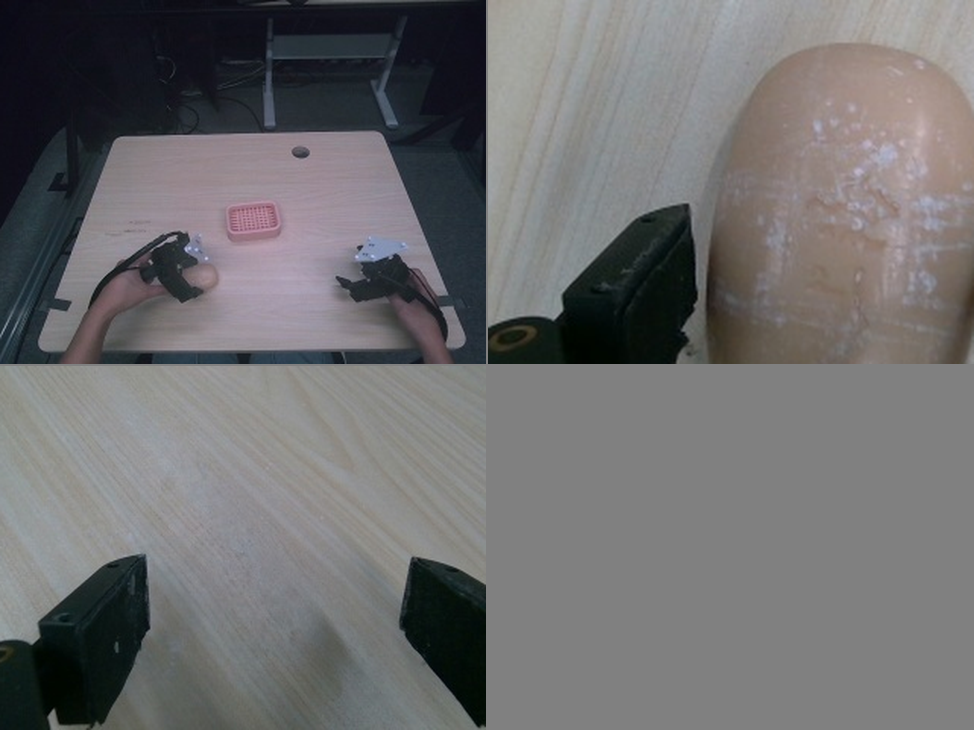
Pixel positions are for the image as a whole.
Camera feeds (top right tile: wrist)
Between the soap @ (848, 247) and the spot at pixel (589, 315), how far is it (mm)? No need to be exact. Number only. 46
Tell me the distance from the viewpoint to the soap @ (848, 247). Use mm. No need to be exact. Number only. 87
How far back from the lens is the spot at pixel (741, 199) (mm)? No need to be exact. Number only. 96
